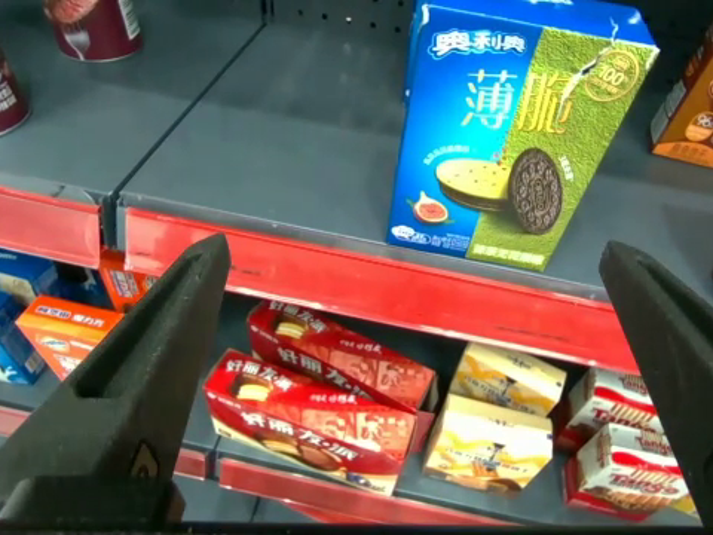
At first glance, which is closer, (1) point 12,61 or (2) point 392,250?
(2) point 392,250

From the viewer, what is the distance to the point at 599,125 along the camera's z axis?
19.6 centimetres

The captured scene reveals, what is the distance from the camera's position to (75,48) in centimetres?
39.0

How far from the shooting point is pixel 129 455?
0.240 feet

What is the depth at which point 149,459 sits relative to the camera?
3.13 inches

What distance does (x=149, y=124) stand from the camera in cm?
34.5

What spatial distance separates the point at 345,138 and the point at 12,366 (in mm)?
554

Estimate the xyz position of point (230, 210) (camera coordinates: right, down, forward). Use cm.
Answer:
(-7.2, -3.3, 28.4)

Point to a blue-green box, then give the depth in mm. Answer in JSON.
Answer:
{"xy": [520, 127], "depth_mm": 202}

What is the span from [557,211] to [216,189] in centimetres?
19.5

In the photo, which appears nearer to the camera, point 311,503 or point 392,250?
point 392,250

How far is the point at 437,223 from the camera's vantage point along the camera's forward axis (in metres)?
0.246

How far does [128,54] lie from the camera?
0.407m

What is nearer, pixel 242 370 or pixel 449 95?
pixel 449 95

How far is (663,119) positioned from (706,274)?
0.429 ft

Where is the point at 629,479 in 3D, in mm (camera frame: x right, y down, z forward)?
(284, 221, 485)

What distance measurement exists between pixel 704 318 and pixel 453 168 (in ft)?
0.479

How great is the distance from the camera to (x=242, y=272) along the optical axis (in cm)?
27.9
